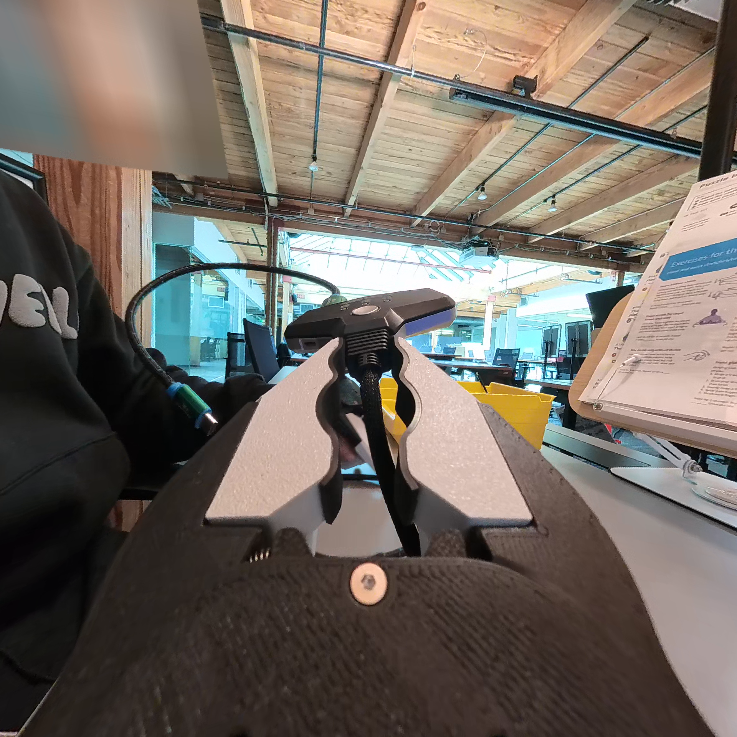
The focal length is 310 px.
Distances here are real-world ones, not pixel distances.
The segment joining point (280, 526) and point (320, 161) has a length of 512 cm.
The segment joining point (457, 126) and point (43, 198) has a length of 409 cm.
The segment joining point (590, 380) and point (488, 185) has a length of 526 cm.
